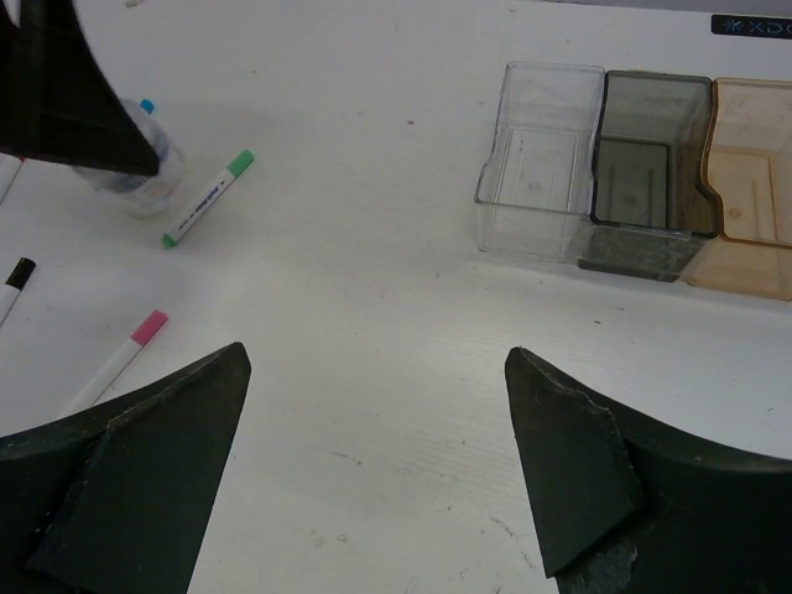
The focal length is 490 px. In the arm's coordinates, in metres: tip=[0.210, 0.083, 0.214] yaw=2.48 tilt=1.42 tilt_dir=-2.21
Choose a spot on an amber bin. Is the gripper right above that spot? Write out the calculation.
Amber bin: pixel (755, 173)
Going straight down, the gripper lands at: (425, 480)
Gap right in the picture: about 0.285 m
Gap up in the picture: about 0.241 m
Picture right, in the arm's axes = (cos(yaw), sin(yaw)) = (cos(2.48), sin(2.48)) = (-0.789, 0.614)
Picture up, in the arm's axes = (-sin(yaw), cos(yaw)) = (-0.614, -0.789)
Move = gap right * picture right + gap up * picture up = 0.285 * (-0.789, 0.614) + 0.241 * (-0.614, -0.789) = (-0.373, -0.015) m
Target = tip + move = (0.210, 0.083) + (-0.373, -0.015) = (-0.163, 0.068) m
Distance to move = sqrt((-0.373)^2 + (-0.015)^2) = 0.373 m
Lined up (within 0.02 m)? 0.373 >= 0.02, so no
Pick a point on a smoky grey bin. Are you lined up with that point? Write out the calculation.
Smoky grey bin: pixel (644, 167)
Going straight down, the gripper lands at: (425, 480)
Gap right in the picture: about 0.199 m
Gap up in the picture: about 0.257 m
Picture right, in the arm's axes = (cos(yaw), sin(yaw)) = (cos(2.48), sin(2.48)) = (-0.789, 0.614)
Picture up, in the arm's axes = (-sin(yaw), cos(yaw)) = (-0.614, -0.789)
Move = gap right * picture right + gap up * picture up = 0.199 * (-0.789, 0.614) + 0.257 * (-0.614, -0.789) = (-0.315, -0.081) m
Target = tip + move = (0.210, 0.083) + (-0.315, -0.081) = (-0.105, 0.002) m
Distance to move = sqrt((-0.315)^2 + (-0.081)^2) = 0.325 m
Lined up (within 0.02 m)? 0.325 >= 0.02, so no
